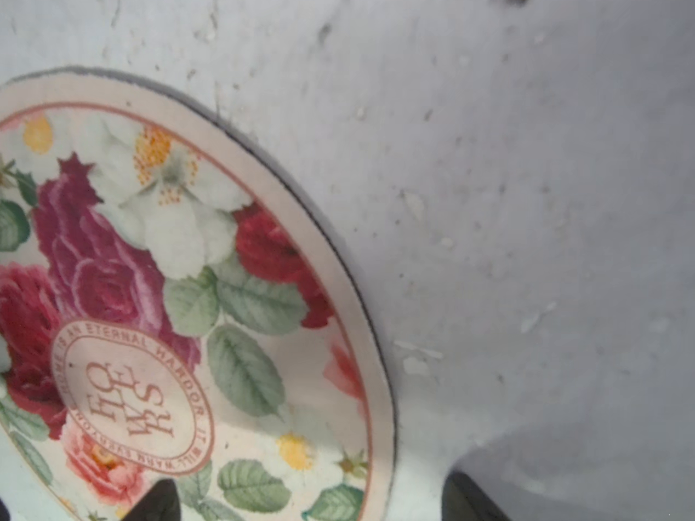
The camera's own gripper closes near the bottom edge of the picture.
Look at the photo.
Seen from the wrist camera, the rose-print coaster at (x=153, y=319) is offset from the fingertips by 4.9cm to the left.
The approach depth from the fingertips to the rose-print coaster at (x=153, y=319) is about 3.5cm.
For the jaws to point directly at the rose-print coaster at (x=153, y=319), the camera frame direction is up.
